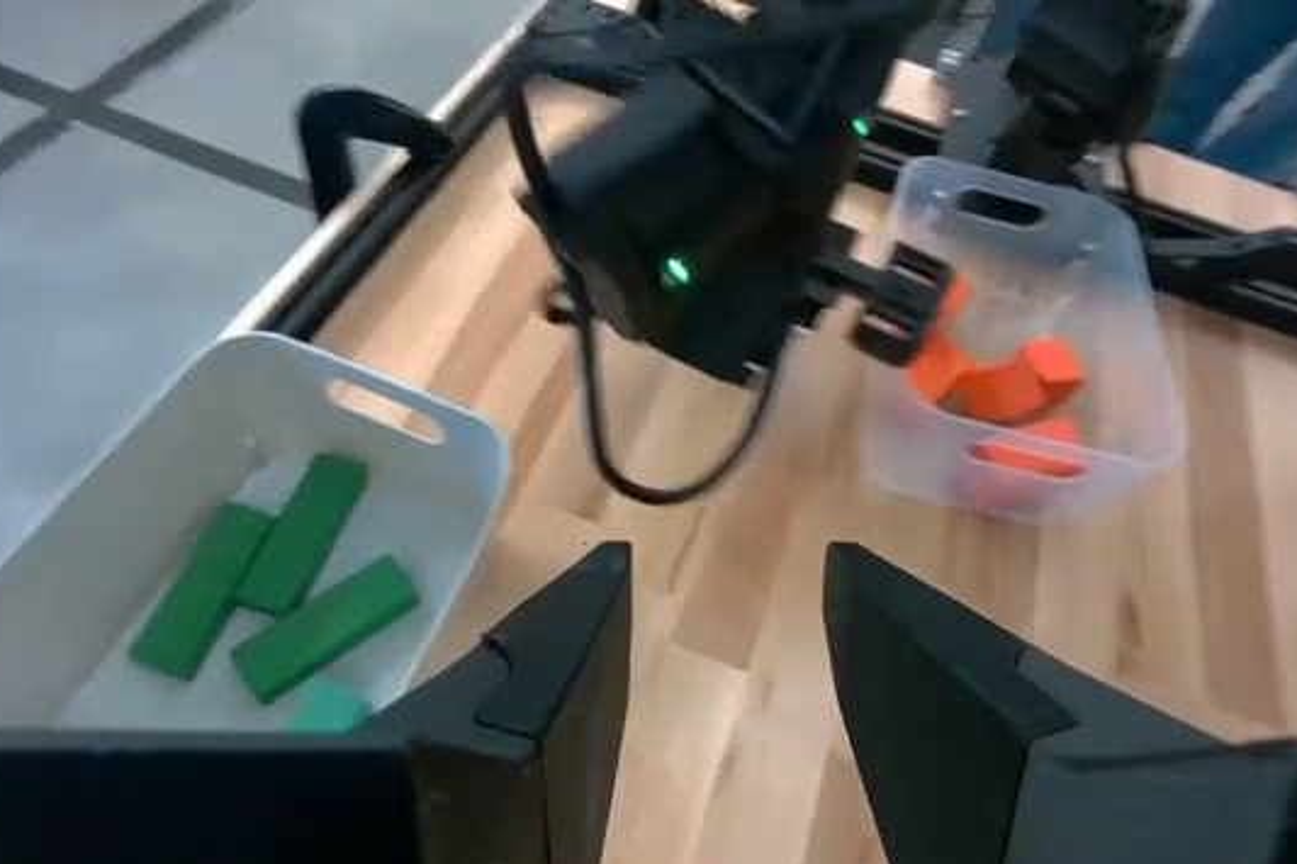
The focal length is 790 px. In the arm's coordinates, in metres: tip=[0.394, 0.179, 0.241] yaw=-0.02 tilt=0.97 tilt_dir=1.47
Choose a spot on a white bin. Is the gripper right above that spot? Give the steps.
White bin: at (23, 665)
Where the gripper would land: (620, 856)
Gap right in the picture ≈ -0.222 m
Gap up in the picture ≈ 0.051 m
Picture right, in the arm's axes = (cos(yaw), sin(yaw)) = (cos(-0.02), sin(-0.02)) = (1.000, -0.020)
Picture up, in the arm's axes = (-sin(yaw), cos(yaw)) = (0.020, 1.000)
Move = gap right × picture right + gap up × picture up = -0.222 × (1.000, -0.020) + 0.051 × (0.020, 1.000) = (-0.221, 0.055) m
Goal = tip + move = (0.394, 0.179) + (-0.221, 0.055) = (0.173, 0.234) m
Length of the move = √((-0.221)² + 0.055²) = 0.228 m
Lined up (within 0.02 m)? 0.228 ≥ 0.02, so no
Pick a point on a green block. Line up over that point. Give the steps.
Green block: at (173, 641)
Where the gripper would land: (620, 856)
Gap right in the picture ≈ -0.187 m
Gap up in the picture ≈ 0.071 m
Picture right, in the arm's axes = (cos(yaw), sin(yaw)) = (cos(-0.02), sin(-0.02)) = (1.000, -0.020)
Picture up, in the arm's axes = (-sin(yaw), cos(yaw)) = (0.020, 1.000)
Move = gap right × picture right + gap up × picture up = -0.187 × (1.000, -0.020) + 0.071 × (0.020, 1.000) = (-0.186, 0.075) m
Goal = tip + move = (0.394, 0.179) + (-0.186, 0.075) = (0.208, 0.254) m
Length of the move = √((-0.186)² + 0.075²) = 0.201 m
Lined up to begin with (within 0.02 m)? 0.201 ≥ 0.02, so no
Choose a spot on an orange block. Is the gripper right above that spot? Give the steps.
Orange block: at (1050, 356)
Where the gripper would land: (620, 856)
Gap right in the picture ≈ 0.240 m
Gap up in the picture ≈ 0.263 m
Picture right, in the arm's axes = (cos(yaw), sin(yaw)) = (cos(-0.02), sin(-0.02)) = (1.000, -0.020)
Picture up, in the arm's axes = (-sin(yaw), cos(yaw)) = (0.020, 1.000)
Move = gap right × picture right + gap up × picture up = 0.240 × (1.000, -0.020) + 0.263 × (0.020, 1.000) = (0.245, 0.258) m
Goal = tip + move = (0.394, 0.179) + (0.245, 0.258) = (0.639, 0.437) m
Length of the move = √(0.245² + 0.258²) = 0.356 m
Lined up (within 0.02 m)? 0.356 ≥ 0.02, so no
